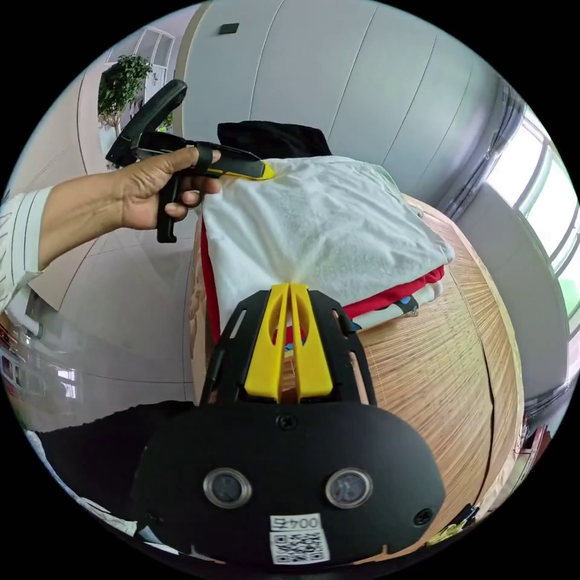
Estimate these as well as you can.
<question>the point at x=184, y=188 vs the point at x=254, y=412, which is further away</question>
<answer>point at x=184, y=188</answer>
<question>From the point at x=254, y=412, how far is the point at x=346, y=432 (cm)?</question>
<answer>3.1</answer>
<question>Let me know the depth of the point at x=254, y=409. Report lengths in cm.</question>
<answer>4.9</answer>
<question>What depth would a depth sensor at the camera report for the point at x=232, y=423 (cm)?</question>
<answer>4.4</answer>
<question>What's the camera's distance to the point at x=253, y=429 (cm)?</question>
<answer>4.3</answer>
